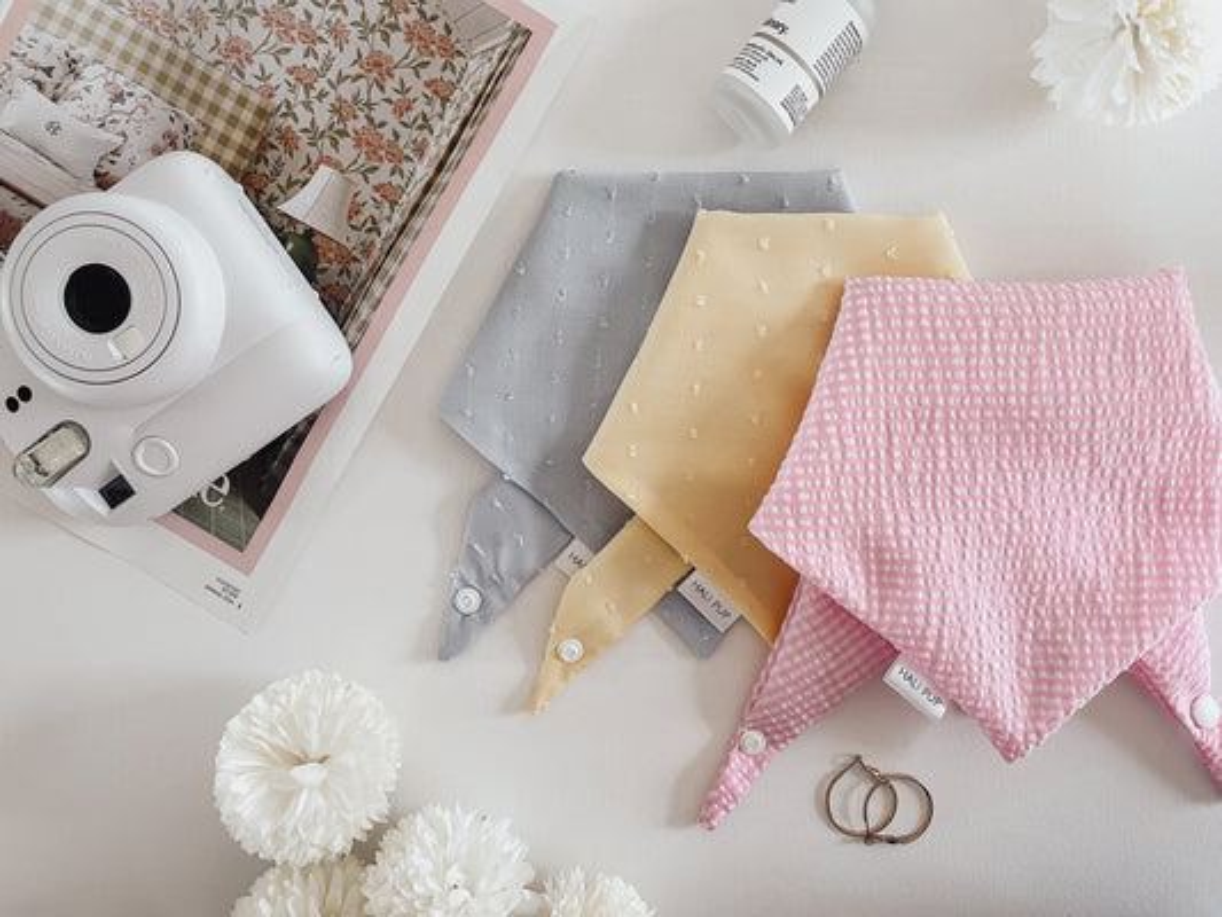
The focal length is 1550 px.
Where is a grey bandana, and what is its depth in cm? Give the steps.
Position in the image: (578, 370)
Endpoints: (450, 654), (666, 177)
Size in pixels = sqrt((666 - 450)^2 + (654 - 177)^2) = 524 px
Real size: about 18.3 cm
Depth = focal length * real size / size in pixels = 1550 * 18.3 / 524 = 54.1 cm
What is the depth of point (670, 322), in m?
0.533
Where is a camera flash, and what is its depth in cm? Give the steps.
Position in the image: (51, 455)
Endpoints: (19, 480), (83, 432)
Size in pixels = sqrt((83 - 19)^2 + (480 - 432)^2) = 80 px
Real size: about 2.7 cm
Depth = focal length * real size / size in pixels = 1550 * 2.7 / 80 = 52.3 cm
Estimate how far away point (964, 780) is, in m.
0.548
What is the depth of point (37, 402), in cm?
52.4
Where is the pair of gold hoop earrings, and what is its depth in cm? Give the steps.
Position in the image: (890, 810)
Endpoints: (826, 789), (931, 819)
Size in pixels = sqrt((931 - 826)^2 + (819 - 789)^2) = 109 px
Real size: about 3.9 cm
Depth = focal length * real size / size in pixels = 1550 * 3.9 / 109 = 55.5 cm
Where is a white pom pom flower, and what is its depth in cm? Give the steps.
Position in the image: (306, 769)
Endpoints: (246, 849), (363, 688)
Size in pixels = sqrt((363 - 246)^2 + (849 - 688)^2) = 199 px
Real size: about 6.5 cm
Depth = focal length * real size / size in pixels = 1550 * 6.5 / 199 = 50.6 cm
